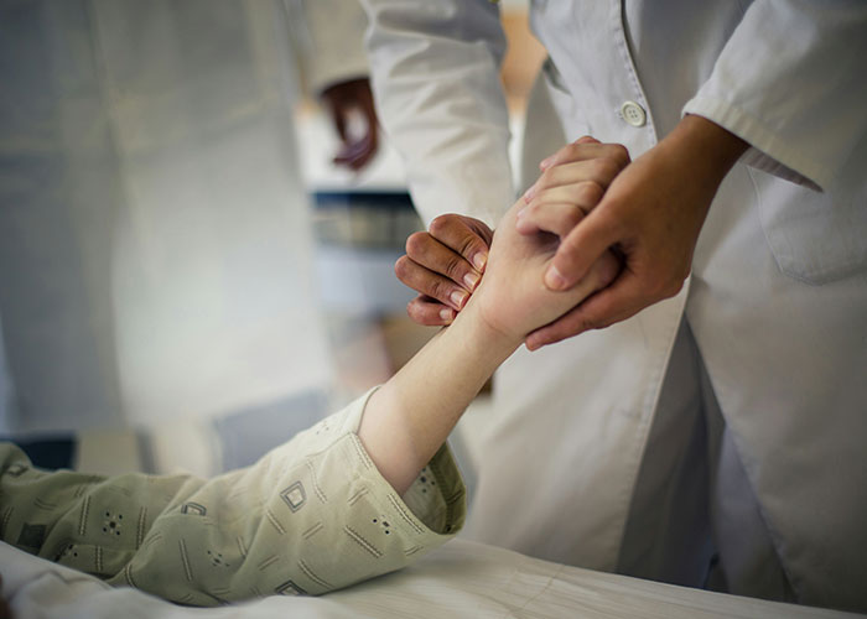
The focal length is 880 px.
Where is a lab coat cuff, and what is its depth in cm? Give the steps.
Position in the image: (762, 144)
Edges: (692, 98), (826, 186)
Size in pixels = √((826 - 692)² + (186 - 98)²) = 160 px
Actual size ≈ 13.0 cm
Depth = focal length × actual size / size in pixels = 880 × 13.0 / 160 = 71.5 cm
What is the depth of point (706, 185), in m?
0.702
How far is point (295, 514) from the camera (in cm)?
78.8
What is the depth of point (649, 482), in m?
1.035
